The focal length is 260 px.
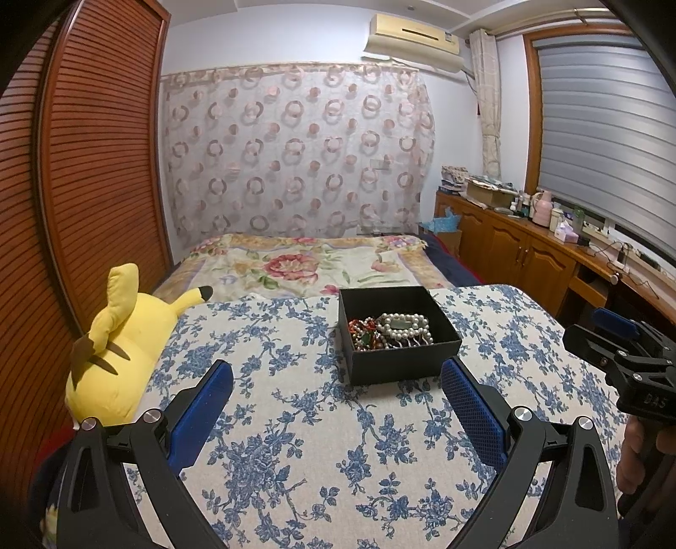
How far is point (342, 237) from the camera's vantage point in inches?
89.53

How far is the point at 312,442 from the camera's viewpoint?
0.722ft

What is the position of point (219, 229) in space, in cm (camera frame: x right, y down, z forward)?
(-100.8, -50.1, 202.8)

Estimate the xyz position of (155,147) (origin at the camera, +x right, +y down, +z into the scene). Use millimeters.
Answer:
(-874, -675, 884)

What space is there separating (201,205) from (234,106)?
2.877 ft

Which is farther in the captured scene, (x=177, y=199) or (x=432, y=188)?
(x=432, y=188)

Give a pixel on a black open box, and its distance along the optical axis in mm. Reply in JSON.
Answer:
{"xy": [397, 357], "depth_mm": 265}

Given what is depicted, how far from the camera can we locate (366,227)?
7.427 feet

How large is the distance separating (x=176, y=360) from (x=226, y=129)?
2.024m

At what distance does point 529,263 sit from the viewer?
125.0cm

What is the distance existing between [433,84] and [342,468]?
2.644 metres

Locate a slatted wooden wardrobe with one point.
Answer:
(85, 169)

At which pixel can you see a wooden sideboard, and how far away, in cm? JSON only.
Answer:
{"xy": [528, 249], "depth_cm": 125.6}

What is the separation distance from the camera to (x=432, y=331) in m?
0.340

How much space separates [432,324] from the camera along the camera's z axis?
343mm

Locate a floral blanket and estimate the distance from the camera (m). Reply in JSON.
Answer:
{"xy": [304, 262], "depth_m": 1.258}

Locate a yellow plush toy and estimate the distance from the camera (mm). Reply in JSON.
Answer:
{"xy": [123, 351], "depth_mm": 409}

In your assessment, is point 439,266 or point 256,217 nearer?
point 439,266

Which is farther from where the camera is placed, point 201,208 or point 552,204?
point 201,208

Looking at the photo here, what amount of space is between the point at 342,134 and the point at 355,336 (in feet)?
6.556

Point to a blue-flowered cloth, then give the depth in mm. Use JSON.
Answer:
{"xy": [296, 444], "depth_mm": 217}

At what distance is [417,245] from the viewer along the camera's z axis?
4.723 ft

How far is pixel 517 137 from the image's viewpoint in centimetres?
148.6
